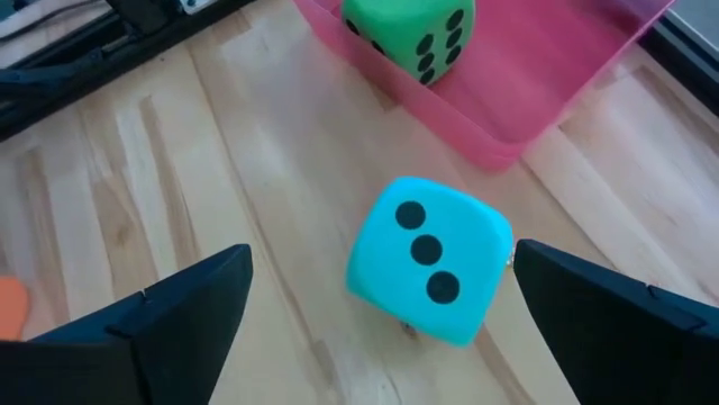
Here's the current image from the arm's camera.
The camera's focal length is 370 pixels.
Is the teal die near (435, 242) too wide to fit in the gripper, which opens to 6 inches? no
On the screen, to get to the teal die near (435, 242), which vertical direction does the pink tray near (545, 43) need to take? down
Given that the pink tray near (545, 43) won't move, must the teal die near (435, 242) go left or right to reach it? right
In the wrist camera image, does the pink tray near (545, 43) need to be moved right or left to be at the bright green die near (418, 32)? left
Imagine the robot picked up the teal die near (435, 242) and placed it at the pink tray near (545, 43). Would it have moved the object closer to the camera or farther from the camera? farther
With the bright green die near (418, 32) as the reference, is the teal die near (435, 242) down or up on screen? down
